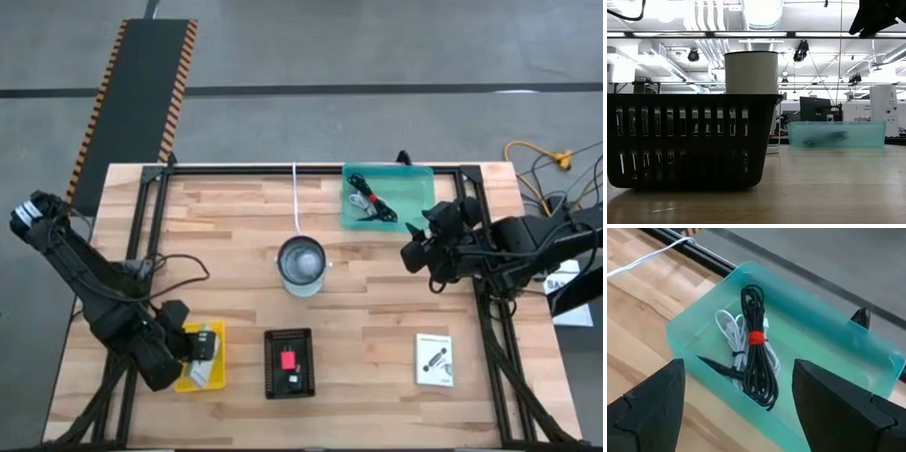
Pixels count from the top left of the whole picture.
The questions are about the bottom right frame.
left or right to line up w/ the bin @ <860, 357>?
Right
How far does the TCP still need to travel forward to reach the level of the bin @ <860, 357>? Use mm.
273 mm
